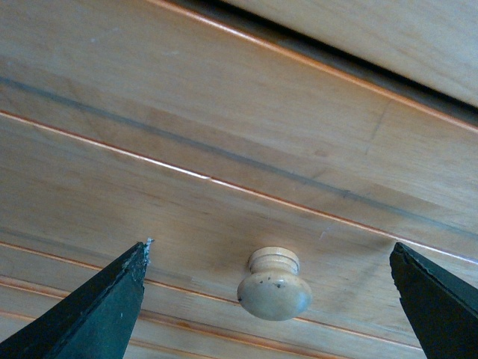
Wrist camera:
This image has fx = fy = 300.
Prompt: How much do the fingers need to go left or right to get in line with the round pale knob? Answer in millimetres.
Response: right 3 mm

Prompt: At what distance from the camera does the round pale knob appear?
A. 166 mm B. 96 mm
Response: B

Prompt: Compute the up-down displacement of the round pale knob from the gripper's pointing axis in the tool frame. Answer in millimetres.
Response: down 10 mm

